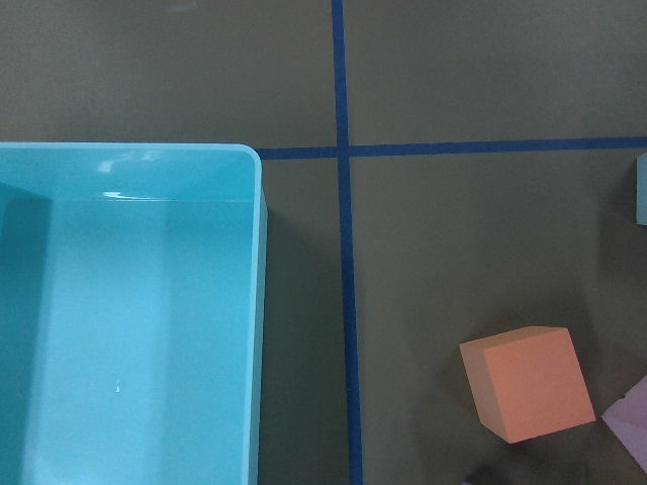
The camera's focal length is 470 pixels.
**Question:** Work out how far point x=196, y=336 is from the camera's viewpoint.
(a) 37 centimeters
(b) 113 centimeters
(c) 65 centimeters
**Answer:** a

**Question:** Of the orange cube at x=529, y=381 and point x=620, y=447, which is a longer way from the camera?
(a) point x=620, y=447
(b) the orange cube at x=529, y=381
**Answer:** a

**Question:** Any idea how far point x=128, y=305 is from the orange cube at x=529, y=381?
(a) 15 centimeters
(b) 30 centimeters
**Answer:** b

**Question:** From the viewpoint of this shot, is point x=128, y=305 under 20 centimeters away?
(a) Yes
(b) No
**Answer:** b

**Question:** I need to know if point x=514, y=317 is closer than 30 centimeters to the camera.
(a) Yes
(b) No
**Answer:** b

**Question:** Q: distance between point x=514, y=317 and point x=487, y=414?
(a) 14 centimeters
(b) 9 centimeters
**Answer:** b

